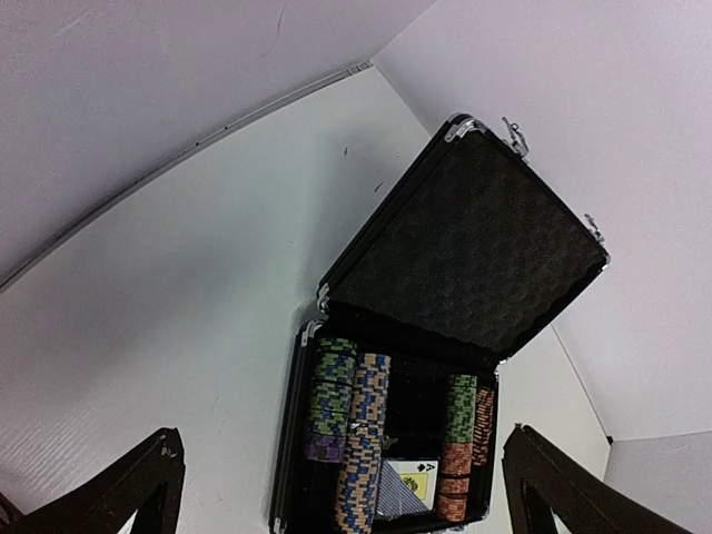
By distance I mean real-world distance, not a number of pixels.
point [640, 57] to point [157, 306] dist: 24.4 inches
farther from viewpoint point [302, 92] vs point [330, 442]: point [302, 92]
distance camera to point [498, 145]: 10.3 inches
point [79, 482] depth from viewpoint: 8.2 inches
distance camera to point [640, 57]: 13.3 inches
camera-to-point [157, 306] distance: 11.4 inches
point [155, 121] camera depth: 9.3 inches
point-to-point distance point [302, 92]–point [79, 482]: 18.9 inches
